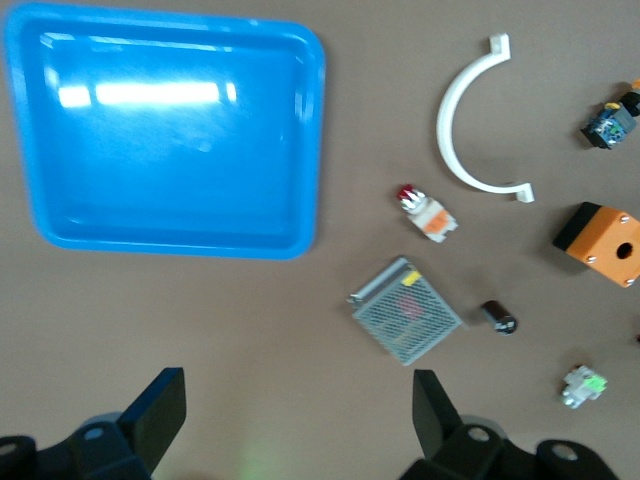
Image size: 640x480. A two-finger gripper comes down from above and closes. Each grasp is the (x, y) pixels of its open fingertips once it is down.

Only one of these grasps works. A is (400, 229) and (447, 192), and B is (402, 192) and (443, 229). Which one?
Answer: A

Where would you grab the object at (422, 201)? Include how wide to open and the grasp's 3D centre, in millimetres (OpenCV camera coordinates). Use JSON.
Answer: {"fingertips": [[406, 227], [439, 193]], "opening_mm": 58, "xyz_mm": [127, -43, 496]}

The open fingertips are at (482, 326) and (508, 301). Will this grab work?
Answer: Yes

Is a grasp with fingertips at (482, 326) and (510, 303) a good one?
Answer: Yes

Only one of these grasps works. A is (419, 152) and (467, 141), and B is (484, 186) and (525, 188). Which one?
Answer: A

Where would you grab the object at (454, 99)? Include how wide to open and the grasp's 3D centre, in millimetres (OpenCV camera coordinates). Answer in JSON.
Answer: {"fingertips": [[430, 148], [455, 140]], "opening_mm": 32, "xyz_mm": [146, -122, 471]}

